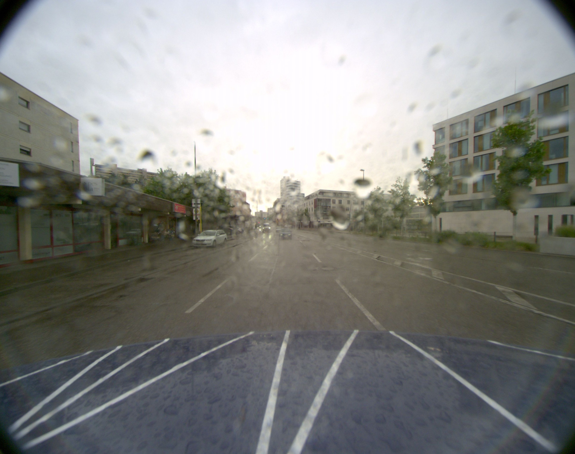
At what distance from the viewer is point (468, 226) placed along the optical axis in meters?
34.0

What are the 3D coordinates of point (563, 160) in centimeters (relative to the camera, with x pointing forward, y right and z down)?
(2580, 3514, -879)

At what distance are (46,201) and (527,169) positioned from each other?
22.8 meters

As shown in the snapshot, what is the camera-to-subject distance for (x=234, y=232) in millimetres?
39698

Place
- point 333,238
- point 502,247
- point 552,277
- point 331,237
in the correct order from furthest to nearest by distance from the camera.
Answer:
point 331,237, point 333,238, point 502,247, point 552,277

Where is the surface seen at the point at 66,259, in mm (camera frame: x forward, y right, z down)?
(10696, -11754, 1600)

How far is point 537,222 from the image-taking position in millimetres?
27915

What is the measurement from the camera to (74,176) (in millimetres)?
8932

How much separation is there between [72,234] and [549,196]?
165 ft

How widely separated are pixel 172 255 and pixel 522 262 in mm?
17657

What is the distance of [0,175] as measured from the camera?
6715mm

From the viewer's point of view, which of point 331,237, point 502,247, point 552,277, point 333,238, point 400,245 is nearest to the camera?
point 552,277

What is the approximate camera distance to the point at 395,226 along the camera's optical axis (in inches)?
2183

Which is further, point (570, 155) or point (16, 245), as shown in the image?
point (570, 155)

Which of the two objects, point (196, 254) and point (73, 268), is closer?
point (73, 268)

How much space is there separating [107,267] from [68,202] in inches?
137

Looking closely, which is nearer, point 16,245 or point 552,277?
point 552,277

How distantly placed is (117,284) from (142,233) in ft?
47.9

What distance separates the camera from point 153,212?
1890 cm

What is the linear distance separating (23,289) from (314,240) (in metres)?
20.0

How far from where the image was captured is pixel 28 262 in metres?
8.93

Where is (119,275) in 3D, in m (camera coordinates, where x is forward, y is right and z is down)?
(7.76, -6.51, 1.78)

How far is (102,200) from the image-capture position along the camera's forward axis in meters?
10.7
